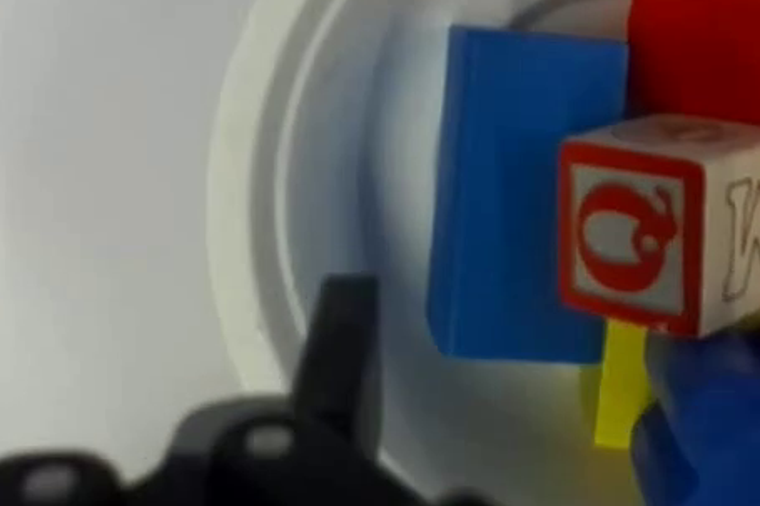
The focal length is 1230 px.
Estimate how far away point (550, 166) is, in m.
0.232
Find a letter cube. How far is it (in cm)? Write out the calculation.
Pixel: (678, 184)
Edges: (679, 117), (679, 334)
Apparent size = 334 - 117 = 217 px
True size ~ 3.9 cm
Depth = focal length * true size / apparent size = 1230 * 3.9 / 217 = 22.1 cm
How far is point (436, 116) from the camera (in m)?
0.260
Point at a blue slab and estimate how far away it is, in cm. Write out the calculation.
Pixel: (530, 80)
Edges: (510, 359), (540, 36)
Apparent size = sqrt((540 - 510)**2 + (359 - 36)**2) = 324 px
True size ~ 6.2 cm
Depth = focal length * true size / apparent size = 1230 * 6.2 / 324 = 23.5 cm
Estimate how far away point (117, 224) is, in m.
0.265
